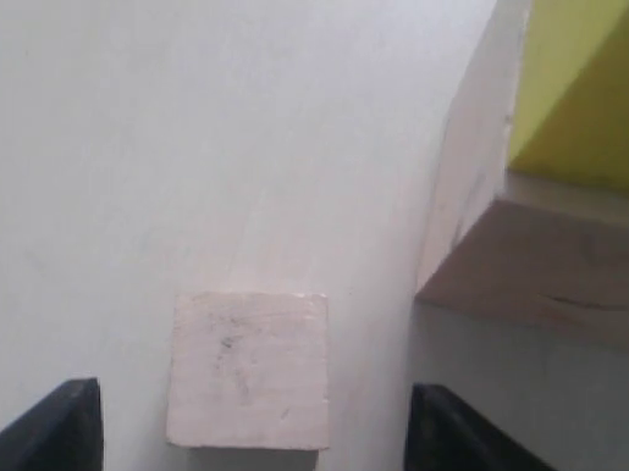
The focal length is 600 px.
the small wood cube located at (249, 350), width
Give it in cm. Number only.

3.9

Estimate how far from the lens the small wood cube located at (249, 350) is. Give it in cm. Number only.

15.3

